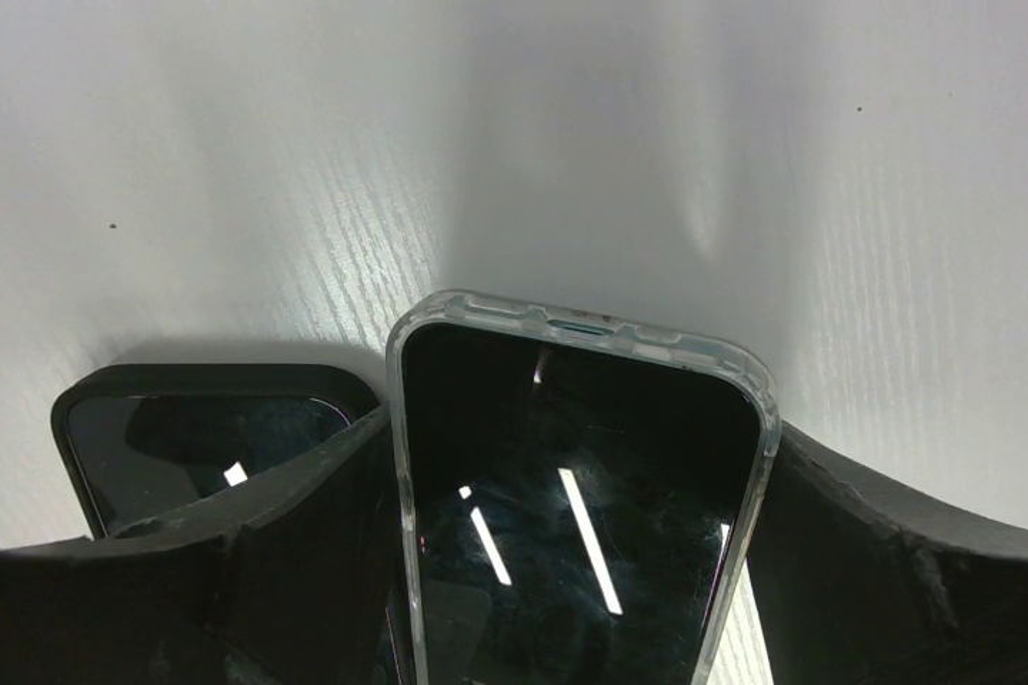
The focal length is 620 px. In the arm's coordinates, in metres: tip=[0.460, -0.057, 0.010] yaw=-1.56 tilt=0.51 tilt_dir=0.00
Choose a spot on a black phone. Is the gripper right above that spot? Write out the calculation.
Black phone: at (581, 448)
Going straight down, the gripper lands at: (570, 413)
Offset right in the picture ≈ 0.002 m
Offset up in the picture ≈ 0.010 m (measured parallel to the ground, though from here the point appears below the landing spot)
Picture right, in the arm's axes = (cos(yaw), sin(yaw)) = (cos(-1.56), sin(-1.56)) = (0.011, -1.000)
Picture up, in the arm's axes = (-sin(yaw), cos(yaw)) = (1.000, 0.011)
Move = offset right × picture right + offset up × picture up = 0.002 × (0.011, -1.000) + 0.010 × (1.000, 0.011) = (0.010, -0.002) m
Goal = tip + move = (0.460, -0.057) + (0.010, -0.002) = (0.470, -0.059) m
Length of the move = √(0.010² + (-0.002)²) = 0.010 m
Lined up (within 0.02 m)? 0.010 < 0.02, so yes
